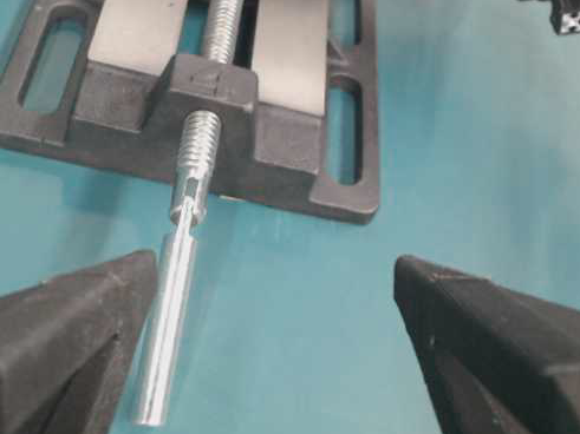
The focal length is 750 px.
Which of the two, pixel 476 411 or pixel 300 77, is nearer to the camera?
pixel 476 411

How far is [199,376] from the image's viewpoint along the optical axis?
26.5cm

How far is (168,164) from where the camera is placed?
0.977 feet

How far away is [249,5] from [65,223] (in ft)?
0.483

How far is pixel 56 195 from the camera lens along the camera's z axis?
290 mm

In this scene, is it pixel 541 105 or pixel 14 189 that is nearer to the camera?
pixel 14 189

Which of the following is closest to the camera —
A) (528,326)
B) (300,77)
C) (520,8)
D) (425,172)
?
(528,326)

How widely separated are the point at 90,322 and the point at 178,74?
167 mm

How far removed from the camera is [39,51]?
32.4cm

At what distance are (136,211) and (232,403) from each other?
8.6cm

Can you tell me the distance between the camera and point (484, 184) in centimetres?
36.2

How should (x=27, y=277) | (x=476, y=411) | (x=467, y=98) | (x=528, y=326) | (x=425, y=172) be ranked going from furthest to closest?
(x=467, y=98) → (x=425, y=172) → (x=27, y=277) → (x=476, y=411) → (x=528, y=326)

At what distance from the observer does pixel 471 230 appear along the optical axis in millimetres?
343

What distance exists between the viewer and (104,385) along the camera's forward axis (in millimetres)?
134

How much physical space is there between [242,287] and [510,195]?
5.85 inches

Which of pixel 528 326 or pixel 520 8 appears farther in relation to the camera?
pixel 520 8

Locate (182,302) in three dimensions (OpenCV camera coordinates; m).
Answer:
(-0.033, 0.027, 0.233)

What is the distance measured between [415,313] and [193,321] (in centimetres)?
13.9

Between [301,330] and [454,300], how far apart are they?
0.532 feet

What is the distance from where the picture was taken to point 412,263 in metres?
0.156

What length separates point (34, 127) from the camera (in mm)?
293

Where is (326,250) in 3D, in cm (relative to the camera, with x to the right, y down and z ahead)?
(1.5, 1.4, 31.3)

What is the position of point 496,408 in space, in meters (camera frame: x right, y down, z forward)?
(0.036, 0.034, 0.132)
